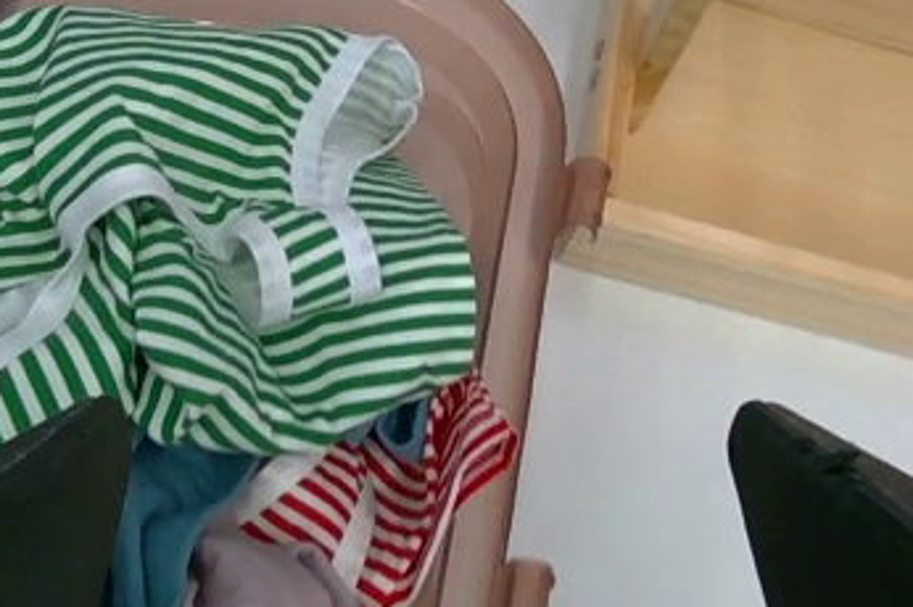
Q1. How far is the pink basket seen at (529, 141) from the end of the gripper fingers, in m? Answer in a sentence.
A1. Distance from the claw tips to the pink basket seen at (529, 141) is estimated at 0.335 m.

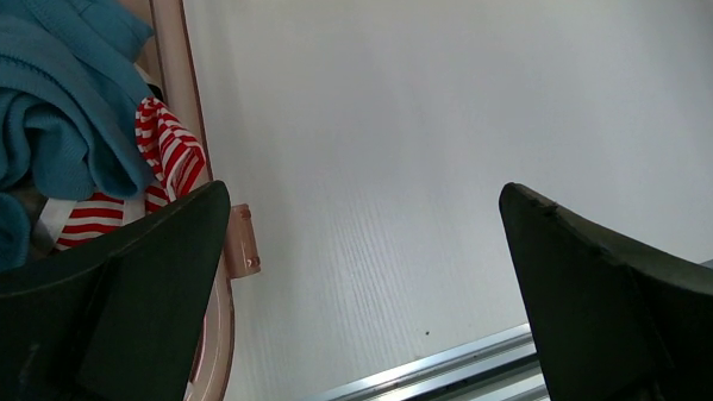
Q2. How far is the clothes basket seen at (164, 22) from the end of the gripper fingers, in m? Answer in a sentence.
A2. Distance from the claw tips to the clothes basket seen at (164, 22) is estimated at 0.191 m.

